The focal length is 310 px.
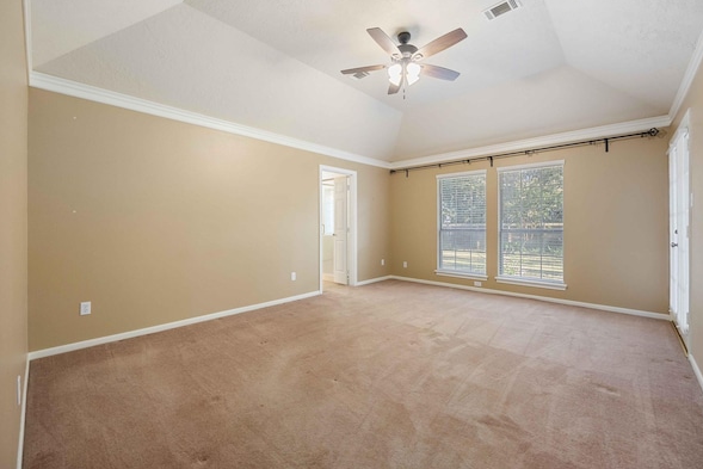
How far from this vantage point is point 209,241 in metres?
4.03

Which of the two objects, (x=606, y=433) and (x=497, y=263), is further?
(x=497, y=263)

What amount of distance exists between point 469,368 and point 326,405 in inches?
51.2

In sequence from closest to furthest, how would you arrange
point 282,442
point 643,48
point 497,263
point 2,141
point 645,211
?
point 2,141
point 282,442
point 643,48
point 645,211
point 497,263

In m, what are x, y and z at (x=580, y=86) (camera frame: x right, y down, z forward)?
(2.96, -1.92, 3.90)

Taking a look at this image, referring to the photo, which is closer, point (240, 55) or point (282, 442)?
point (282, 442)

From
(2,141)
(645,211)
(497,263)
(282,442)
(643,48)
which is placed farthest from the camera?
(497,263)

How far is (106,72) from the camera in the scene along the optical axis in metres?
3.03

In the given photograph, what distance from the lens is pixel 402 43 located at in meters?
3.07

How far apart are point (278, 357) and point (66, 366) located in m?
1.82

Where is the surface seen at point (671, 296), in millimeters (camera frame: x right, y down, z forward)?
(4001, 771, 3819)

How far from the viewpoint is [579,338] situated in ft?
11.0

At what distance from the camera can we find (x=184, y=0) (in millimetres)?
2684

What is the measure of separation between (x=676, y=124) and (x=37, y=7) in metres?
6.30

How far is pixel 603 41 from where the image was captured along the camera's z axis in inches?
111

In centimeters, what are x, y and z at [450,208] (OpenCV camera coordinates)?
(196, -53, 602)

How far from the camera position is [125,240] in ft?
11.0

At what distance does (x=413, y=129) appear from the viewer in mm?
5676

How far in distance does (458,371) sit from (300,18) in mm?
3502

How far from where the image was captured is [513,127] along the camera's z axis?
4822mm

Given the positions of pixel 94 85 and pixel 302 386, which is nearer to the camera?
pixel 302 386

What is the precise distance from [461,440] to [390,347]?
4.37ft

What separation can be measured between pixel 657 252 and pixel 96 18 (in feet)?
21.7
